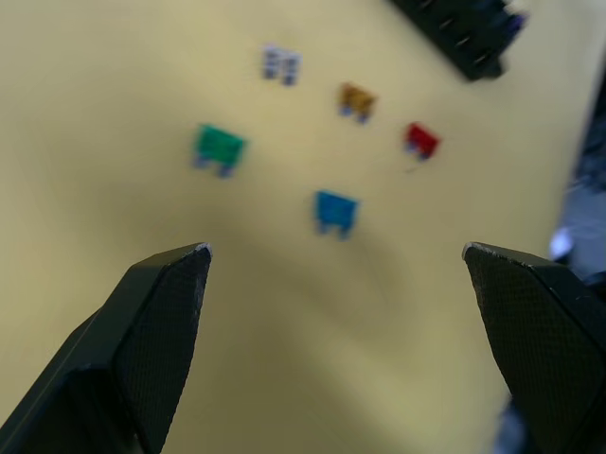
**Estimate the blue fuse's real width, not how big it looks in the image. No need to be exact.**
19 mm, roughly.

